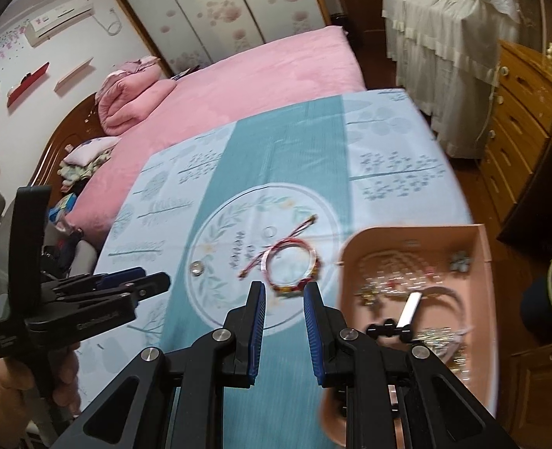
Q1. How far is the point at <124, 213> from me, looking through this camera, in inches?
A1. Approx. 18.9 inches.

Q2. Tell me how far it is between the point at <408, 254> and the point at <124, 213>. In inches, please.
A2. Approx. 22.2 inches.

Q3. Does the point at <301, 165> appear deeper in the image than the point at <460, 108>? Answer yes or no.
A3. No.

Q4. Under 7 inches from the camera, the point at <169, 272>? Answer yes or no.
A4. No.

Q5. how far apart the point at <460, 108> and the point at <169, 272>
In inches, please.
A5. Approx. 46.0 inches.

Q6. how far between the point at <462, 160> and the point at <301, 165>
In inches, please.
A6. Approx. 45.2 inches.

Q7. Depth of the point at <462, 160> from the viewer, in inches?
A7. Approx. 36.7 inches.

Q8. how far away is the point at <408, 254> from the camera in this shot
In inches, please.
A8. Approx. 7.9 inches.

